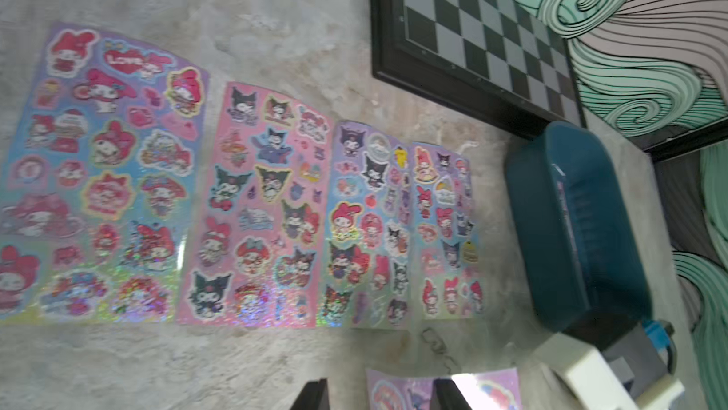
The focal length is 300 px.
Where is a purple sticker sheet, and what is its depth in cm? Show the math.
Position in the image: (88, 219)
Edge pixels: (64, 320), (110, 32)
Span in the image = sqrt((110 - 64)^2 + (320 - 32)^2) = 292 px
Actual span ≈ 17.2 cm
Distance = focal length * actual span / span in the image = 300 * 17.2 / 292 = 17.7 cm
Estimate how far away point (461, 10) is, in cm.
35.8
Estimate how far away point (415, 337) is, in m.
0.266
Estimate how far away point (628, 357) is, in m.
0.148
